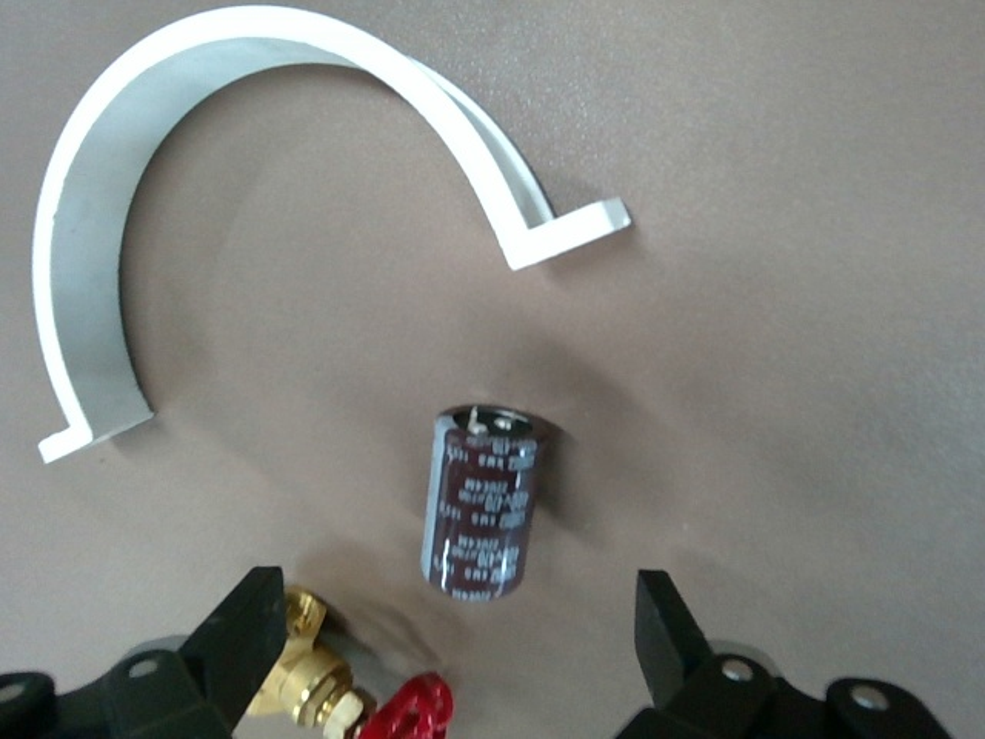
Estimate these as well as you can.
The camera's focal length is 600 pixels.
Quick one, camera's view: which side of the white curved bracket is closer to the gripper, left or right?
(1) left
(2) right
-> 2
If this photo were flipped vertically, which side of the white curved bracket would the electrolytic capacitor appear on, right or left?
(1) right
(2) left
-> 1
